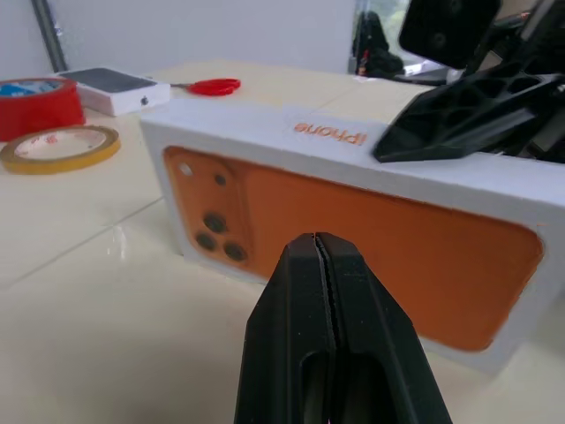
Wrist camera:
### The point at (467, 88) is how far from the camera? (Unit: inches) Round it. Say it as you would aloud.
Five inches.

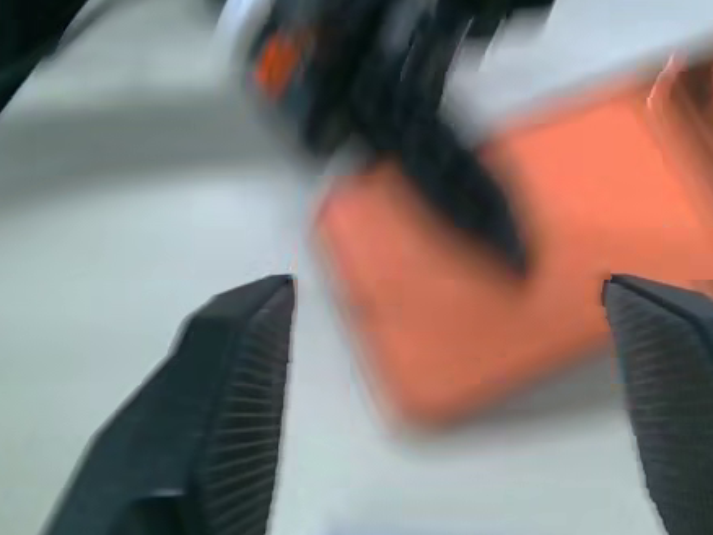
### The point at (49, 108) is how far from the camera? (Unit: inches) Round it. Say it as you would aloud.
Twelve inches.

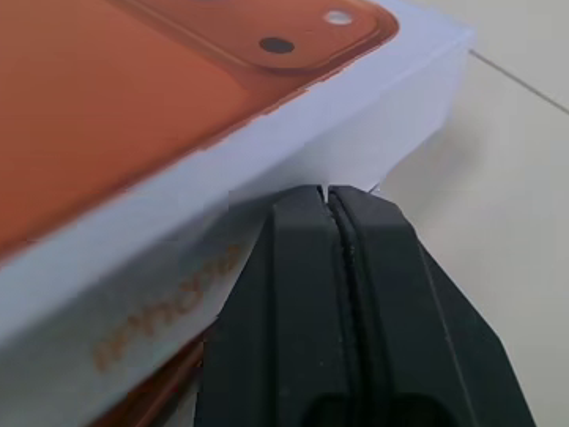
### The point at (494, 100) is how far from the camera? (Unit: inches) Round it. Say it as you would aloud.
Eight inches.

